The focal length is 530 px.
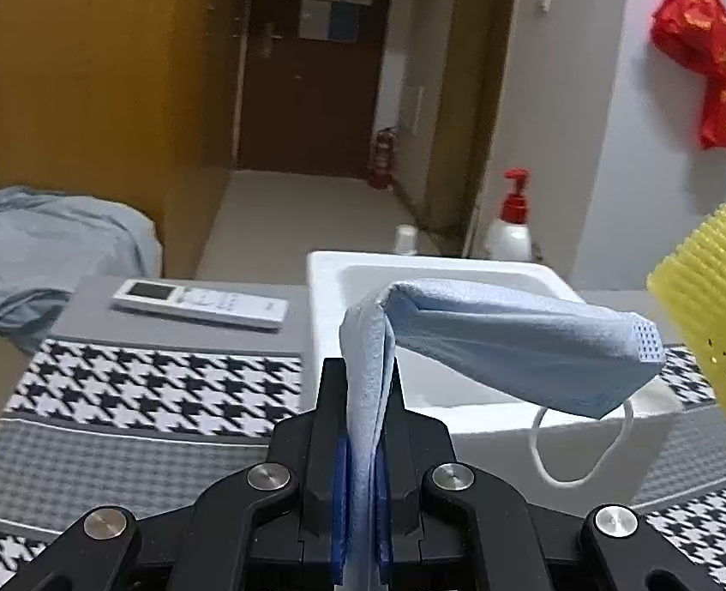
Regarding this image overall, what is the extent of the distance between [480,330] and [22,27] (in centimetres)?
158.9

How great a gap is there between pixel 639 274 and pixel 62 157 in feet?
6.22

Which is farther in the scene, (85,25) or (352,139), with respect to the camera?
(352,139)

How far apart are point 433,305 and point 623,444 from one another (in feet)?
0.57

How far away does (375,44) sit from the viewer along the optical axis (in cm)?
360.8

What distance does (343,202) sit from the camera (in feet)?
11.51

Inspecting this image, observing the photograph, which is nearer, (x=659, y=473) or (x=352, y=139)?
(x=659, y=473)

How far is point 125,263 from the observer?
4.168 ft

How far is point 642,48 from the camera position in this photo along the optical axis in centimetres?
129.9

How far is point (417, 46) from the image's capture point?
10.962ft

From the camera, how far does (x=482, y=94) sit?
2.57 m

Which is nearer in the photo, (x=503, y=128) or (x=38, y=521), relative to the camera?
(x=38, y=521)

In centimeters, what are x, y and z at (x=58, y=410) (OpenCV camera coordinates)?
(-25.2, 10.3, 38.3)

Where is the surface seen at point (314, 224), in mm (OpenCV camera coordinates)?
(-285, -413, 3059)

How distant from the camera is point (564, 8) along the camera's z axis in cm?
156.6

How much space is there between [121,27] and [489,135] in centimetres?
171.1

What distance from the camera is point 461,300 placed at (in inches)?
4.20
